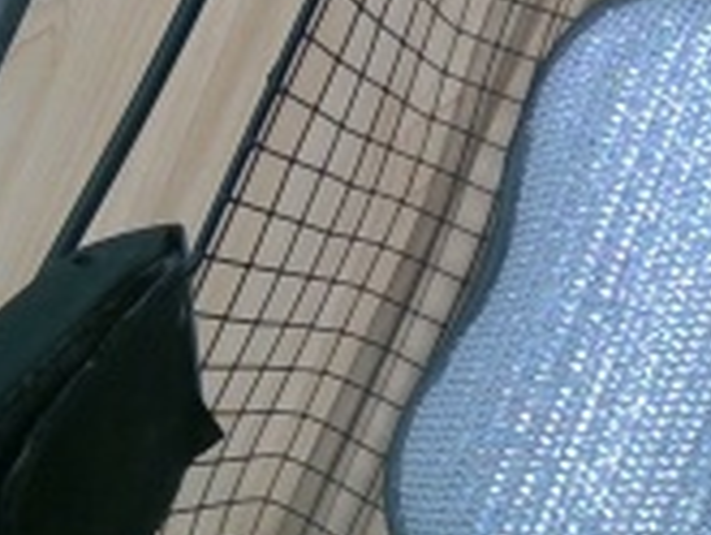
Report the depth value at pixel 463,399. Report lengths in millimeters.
About 241 millimetres
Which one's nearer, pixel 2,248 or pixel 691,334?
Pixel 691,334
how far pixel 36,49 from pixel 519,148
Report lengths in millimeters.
About 209 millimetres
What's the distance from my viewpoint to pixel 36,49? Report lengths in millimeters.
About 365 millimetres
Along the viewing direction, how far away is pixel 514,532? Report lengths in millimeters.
About 225 millimetres
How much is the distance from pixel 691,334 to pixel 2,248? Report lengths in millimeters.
About 256 millimetres
